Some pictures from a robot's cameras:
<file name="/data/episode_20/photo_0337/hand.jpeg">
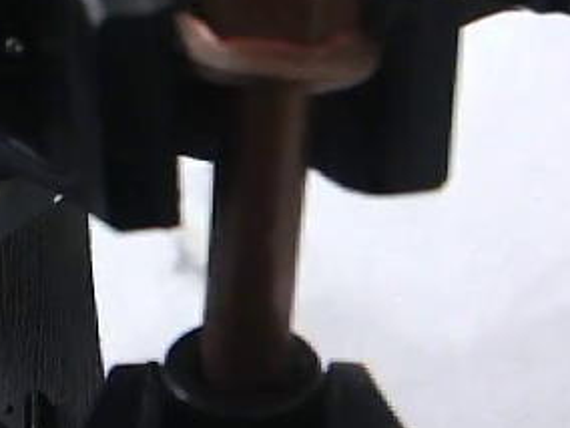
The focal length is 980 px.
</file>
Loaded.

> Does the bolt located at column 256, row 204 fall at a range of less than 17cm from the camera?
yes
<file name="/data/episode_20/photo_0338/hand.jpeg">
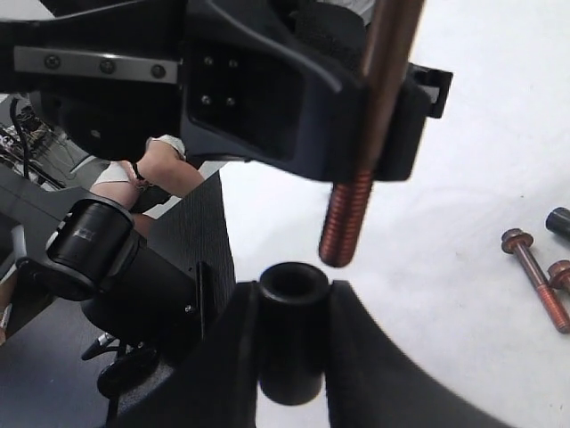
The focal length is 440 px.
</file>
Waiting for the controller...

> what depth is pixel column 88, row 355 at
roughly 54.3cm
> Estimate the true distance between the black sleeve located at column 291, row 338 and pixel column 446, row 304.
roughly 23.7cm
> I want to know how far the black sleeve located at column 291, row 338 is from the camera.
roughly 10.7cm
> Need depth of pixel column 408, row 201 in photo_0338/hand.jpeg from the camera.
roughly 39.9cm
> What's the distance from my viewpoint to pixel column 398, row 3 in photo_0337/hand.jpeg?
roughly 9.3cm
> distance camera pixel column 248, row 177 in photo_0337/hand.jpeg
roughly 9.2cm
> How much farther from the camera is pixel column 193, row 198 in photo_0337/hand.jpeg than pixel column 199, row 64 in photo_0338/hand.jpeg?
49.4cm
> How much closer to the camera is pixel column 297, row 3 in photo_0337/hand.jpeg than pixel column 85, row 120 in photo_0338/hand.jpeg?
7.8cm
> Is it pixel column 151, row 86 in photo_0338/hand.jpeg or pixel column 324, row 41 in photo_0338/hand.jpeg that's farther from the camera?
pixel column 151, row 86 in photo_0338/hand.jpeg
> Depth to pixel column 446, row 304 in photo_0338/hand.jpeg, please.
roughly 31.2cm
